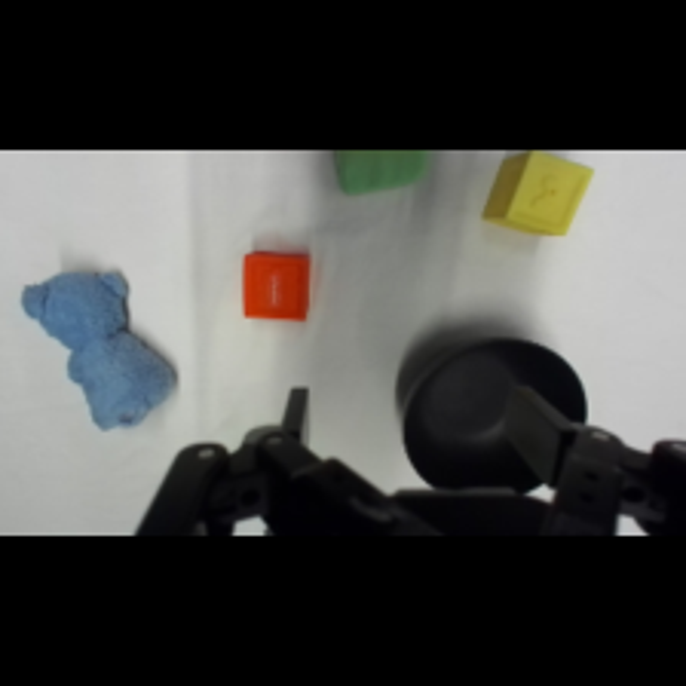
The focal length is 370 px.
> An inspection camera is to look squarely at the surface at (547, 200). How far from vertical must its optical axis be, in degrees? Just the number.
2
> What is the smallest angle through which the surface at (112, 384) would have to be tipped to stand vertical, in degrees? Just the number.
68
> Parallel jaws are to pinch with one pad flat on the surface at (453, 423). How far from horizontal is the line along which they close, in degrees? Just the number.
85
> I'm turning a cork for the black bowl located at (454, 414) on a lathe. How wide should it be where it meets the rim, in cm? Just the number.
16.3
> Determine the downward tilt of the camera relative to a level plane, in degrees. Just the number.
74
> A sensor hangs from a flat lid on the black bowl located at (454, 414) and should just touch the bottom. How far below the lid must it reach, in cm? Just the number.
5.2
